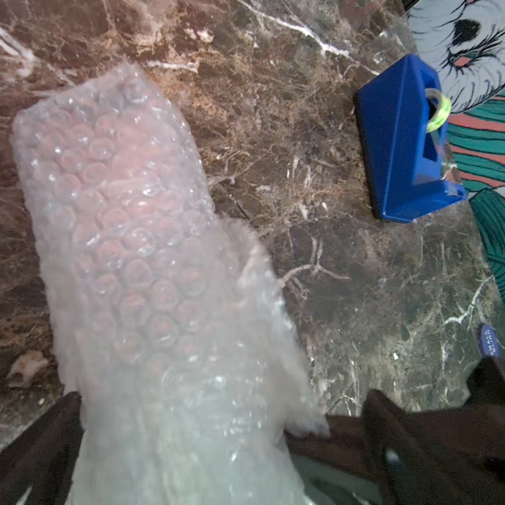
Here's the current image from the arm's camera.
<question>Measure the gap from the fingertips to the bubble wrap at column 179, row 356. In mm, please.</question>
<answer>23mm.</answer>
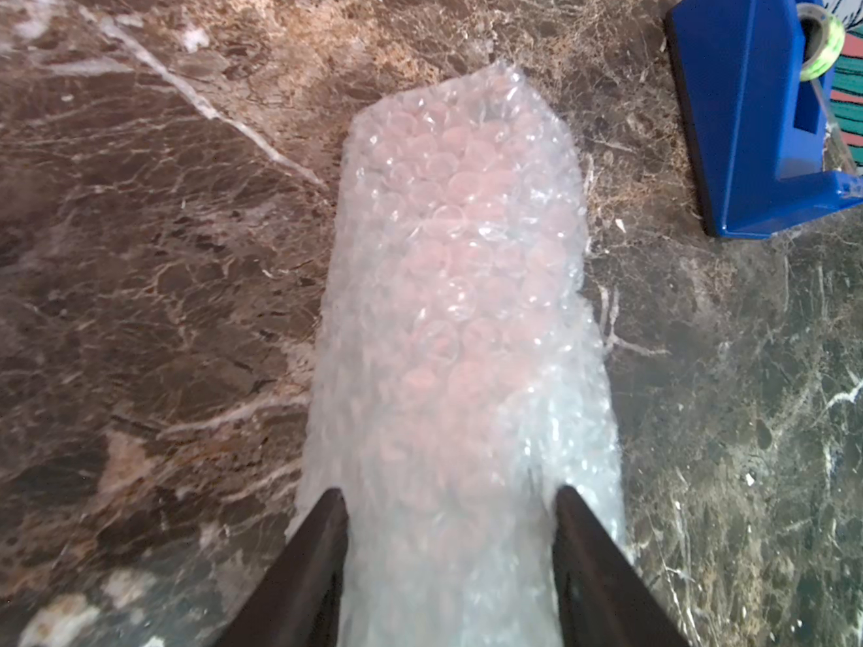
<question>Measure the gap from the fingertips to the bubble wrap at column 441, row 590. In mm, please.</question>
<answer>17mm.</answer>
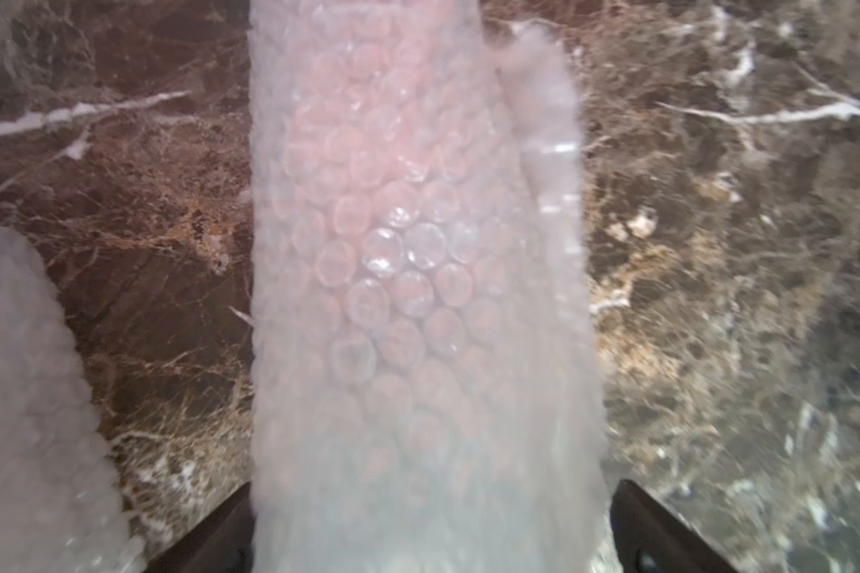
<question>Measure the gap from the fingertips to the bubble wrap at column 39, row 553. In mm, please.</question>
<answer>125mm.</answer>
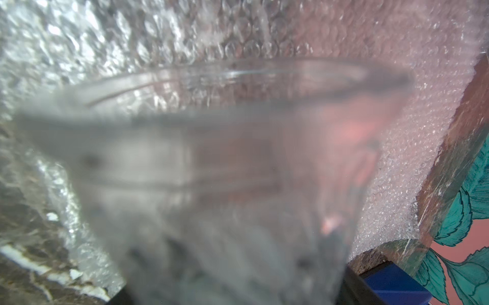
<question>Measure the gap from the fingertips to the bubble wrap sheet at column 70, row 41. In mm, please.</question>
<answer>120mm.</answer>
